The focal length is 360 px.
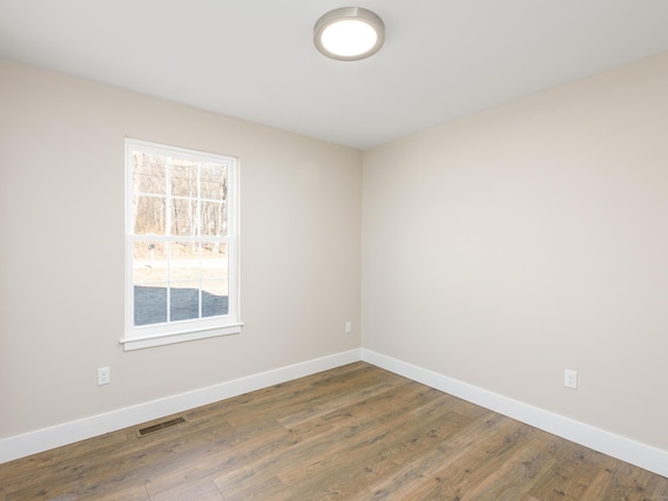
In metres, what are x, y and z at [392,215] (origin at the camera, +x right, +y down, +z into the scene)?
(0.63, -0.38, 3.87)

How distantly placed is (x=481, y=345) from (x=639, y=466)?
118cm

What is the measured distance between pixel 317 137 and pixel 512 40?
2108mm

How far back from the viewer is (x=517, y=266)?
286 centimetres

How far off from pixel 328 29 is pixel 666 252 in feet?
7.74

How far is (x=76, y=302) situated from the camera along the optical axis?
2461mm

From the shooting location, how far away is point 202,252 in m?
3.13

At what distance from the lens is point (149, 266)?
2.85 meters

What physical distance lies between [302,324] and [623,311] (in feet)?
8.67

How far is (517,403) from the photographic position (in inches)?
112

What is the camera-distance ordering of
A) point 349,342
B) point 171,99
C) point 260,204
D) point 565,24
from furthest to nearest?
1. point 349,342
2. point 260,204
3. point 171,99
4. point 565,24

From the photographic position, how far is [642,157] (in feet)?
7.36

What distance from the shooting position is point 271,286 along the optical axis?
349 cm

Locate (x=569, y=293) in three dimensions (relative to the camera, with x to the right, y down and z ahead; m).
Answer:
(1.68, 0.31, 2.57)

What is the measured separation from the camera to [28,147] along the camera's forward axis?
229 cm

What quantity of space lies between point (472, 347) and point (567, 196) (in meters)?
1.45

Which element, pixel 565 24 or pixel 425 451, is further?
pixel 425 451

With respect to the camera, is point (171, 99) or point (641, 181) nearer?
point (641, 181)

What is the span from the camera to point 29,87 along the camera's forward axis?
2287 millimetres

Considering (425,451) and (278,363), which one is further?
(278,363)

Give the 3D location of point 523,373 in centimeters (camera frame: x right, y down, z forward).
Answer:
(149, 97, 282)

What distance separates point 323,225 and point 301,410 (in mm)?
1846

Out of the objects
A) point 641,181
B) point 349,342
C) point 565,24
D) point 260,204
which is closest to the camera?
point 565,24
